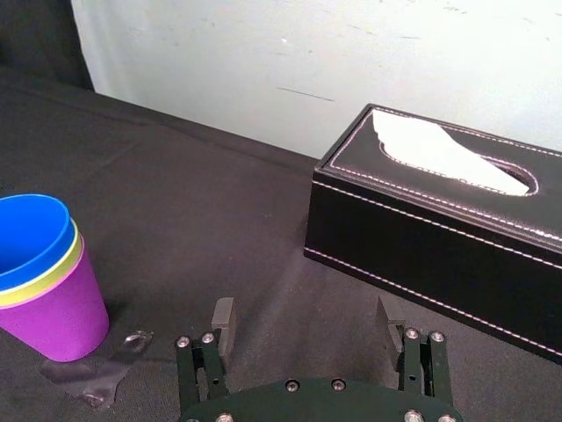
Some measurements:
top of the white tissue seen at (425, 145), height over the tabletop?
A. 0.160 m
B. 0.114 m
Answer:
B.
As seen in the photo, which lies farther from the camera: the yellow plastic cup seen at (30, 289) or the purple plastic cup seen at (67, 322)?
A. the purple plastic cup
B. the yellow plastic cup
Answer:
A.
